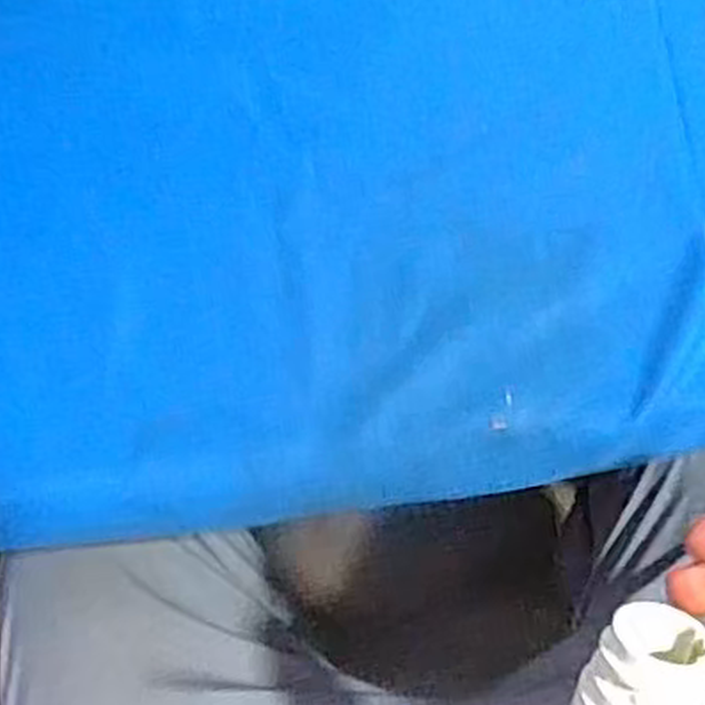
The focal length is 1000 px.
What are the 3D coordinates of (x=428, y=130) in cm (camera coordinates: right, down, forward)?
(4.0, -11.6, 52.0)

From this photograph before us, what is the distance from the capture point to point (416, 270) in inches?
18.76

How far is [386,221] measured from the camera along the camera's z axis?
0.494 meters

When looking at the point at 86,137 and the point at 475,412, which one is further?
the point at 86,137

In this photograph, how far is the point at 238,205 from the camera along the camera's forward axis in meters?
0.510

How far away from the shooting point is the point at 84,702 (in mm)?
495

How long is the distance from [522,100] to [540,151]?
0.119ft

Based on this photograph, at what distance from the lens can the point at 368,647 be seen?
1.011m

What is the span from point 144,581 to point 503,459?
228mm

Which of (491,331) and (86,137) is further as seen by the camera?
(86,137)

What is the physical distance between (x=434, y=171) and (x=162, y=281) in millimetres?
146

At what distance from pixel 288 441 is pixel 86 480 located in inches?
3.55

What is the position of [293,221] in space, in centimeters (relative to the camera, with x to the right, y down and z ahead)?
(-2.8, -6.6, 50.1)

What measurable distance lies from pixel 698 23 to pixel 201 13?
0.279 meters

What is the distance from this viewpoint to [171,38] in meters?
0.569

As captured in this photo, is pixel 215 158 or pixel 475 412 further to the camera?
pixel 215 158

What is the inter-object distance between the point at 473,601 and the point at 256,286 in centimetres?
62.3

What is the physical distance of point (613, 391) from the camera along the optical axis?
427 millimetres

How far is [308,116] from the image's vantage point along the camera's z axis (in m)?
0.533

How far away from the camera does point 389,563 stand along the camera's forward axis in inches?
41.24

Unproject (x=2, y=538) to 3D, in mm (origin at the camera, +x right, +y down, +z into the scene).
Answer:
(-152, 81, 451)
